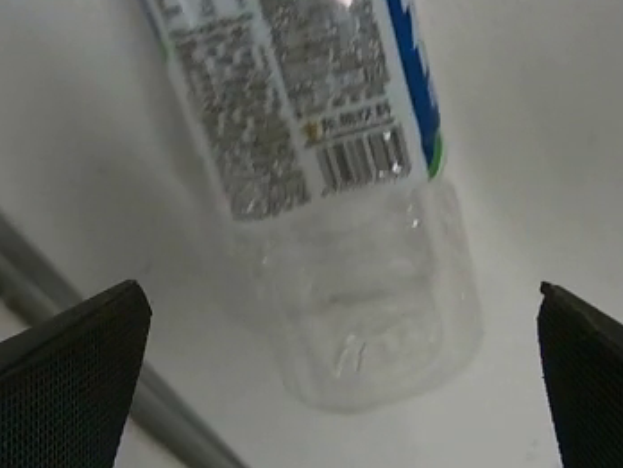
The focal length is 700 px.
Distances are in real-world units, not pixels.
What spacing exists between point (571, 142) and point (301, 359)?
0.419 feet

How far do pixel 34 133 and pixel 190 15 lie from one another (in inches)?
3.78

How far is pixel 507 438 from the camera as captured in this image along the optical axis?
294 mm

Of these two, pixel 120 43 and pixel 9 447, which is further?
pixel 120 43

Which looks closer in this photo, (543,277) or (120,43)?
(120,43)

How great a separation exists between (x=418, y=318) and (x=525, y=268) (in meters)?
0.045

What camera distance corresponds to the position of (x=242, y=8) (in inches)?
5.97

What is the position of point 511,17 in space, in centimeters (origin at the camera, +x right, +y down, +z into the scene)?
(6.3, -6.9, 21.7)

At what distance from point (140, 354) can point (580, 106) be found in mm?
165

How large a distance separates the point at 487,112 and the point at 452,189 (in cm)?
2.9

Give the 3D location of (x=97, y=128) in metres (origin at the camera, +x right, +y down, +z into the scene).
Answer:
(-0.067, -0.033, 0.226)

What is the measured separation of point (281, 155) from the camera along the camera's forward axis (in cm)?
16.7

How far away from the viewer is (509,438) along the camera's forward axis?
295mm

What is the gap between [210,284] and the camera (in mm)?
253

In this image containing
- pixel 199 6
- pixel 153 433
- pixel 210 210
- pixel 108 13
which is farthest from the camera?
pixel 153 433

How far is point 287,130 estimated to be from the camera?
0.538 ft

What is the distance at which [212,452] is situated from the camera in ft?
0.943

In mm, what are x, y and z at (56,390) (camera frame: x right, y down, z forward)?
(-40, 24, 113)

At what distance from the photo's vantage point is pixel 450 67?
22.3 centimetres

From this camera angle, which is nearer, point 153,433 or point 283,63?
point 283,63

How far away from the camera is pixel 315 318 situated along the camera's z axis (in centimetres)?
26.2

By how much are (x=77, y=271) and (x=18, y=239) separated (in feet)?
0.071

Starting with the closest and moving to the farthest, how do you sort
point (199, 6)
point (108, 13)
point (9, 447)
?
point (9, 447)
point (199, 6)
point (108, 13)
